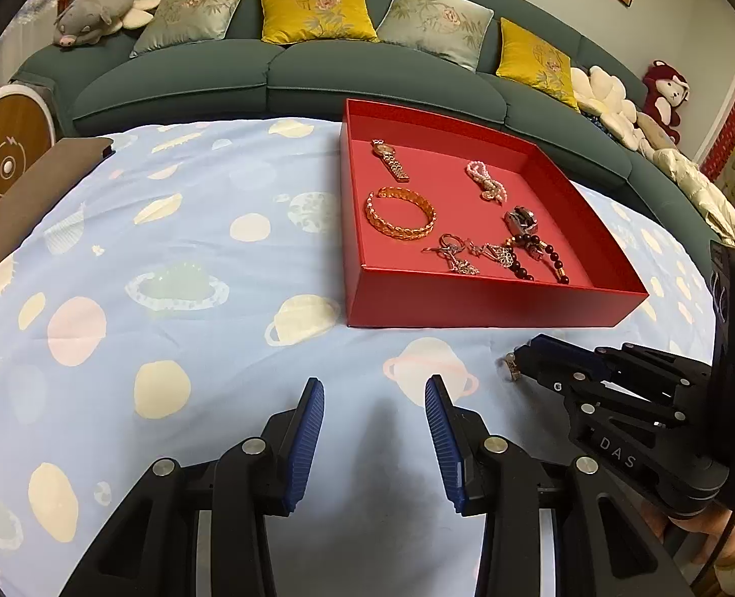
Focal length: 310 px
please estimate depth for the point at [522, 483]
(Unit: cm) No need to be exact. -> About 6 cm from the camera.
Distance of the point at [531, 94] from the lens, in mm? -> Approximately 855 mm.
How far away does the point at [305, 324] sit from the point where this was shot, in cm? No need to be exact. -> The point at [305, 324] sits about 17 cm away.
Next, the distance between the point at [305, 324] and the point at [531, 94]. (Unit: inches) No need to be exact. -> About 48 in apart.
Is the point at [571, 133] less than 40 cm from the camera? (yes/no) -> No.
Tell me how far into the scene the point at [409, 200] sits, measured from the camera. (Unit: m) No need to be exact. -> Roughly 0.26 m.
